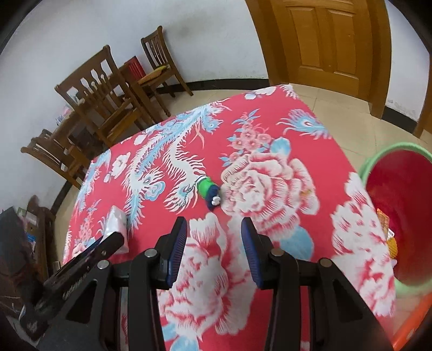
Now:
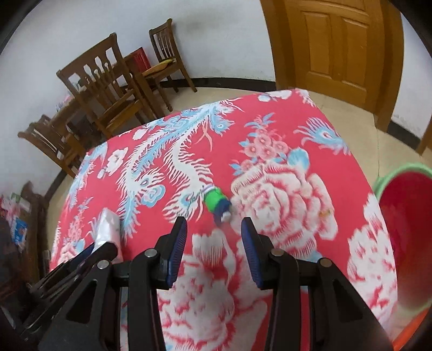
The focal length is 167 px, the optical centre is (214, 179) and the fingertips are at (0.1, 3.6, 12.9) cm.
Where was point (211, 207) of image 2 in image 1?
[204, 194]
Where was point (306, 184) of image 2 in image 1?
[287, 168]
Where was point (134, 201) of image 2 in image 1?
[139, 197]
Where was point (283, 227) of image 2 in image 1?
[267, 206]
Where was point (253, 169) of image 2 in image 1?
[239, 159]
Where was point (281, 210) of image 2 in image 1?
[265, 192]
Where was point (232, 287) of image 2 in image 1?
[224, 262]
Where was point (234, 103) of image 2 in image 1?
[223, 103]
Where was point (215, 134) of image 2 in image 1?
[206, 133]
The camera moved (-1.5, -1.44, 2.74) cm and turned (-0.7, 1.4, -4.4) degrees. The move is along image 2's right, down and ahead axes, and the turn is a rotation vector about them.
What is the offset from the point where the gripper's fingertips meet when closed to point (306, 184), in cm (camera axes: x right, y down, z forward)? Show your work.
In image 1: (287, 168)
Lens distortion: too large to triangulate
Depth by eye ≈ 16.1 cm
Right of the camera ≈ 10.0 cm
Down from the camera ≈ 0.5 cm
From the fingertips = (right, down, depth) − fingertips = (10.0, 0.5, 16.1) − (0.1, 3.6, 12.9) = (9.9, -3.1, 3.2) cm
Would closing now pinch that exact spot? no
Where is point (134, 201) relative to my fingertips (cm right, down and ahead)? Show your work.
In image 1: (139, 197)
Lens distortion: small
With the camera's turn undone = (139, 197) rotated by (0.7, -1.4, 4.4) degrees = (133, 189)
Disparity in y = 189 − 201 = -12 px
Pixels from centre = 189 − 179 = 10 px
Depth = (focal length × move down − pixels from centre × move ahead) ÷ disparity = (167 × (-1.44) − 10 × 2.74) ÷ (-12) = (-240.48 − 27.4) ÷ (-12) = -267.88 ÷ (-12) = 22.3 cm
Right of the camera ≈ -11.7 cm
Down from the camera ≈ 3.2 cm
From the fingertips = (right, down, depth) − fingertips = (-11.7, 3.2, 22.3) − (0.1, 3.6, 12.9) = (-11.8, -0.4, 9.4) cm
Would closing now pinch that exact spot? no
